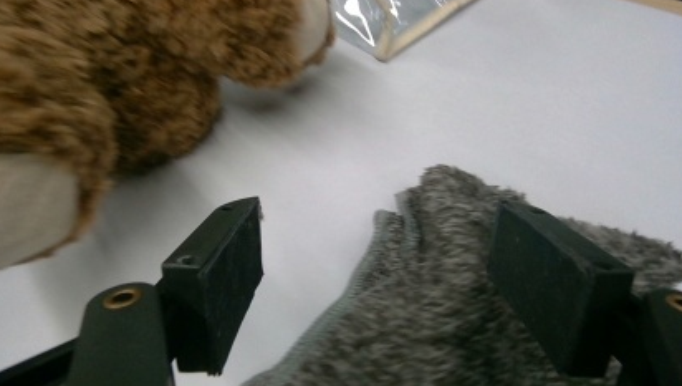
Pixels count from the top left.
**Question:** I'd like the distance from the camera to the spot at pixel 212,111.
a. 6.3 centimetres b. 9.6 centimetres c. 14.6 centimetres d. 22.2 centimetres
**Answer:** d

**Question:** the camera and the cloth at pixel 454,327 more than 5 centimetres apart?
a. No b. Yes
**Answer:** b

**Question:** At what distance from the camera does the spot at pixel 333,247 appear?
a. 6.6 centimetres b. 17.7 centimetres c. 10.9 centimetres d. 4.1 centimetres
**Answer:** b

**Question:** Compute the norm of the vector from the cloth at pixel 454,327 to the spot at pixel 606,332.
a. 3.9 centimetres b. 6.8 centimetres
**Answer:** b

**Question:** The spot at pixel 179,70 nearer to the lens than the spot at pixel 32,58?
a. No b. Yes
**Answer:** a

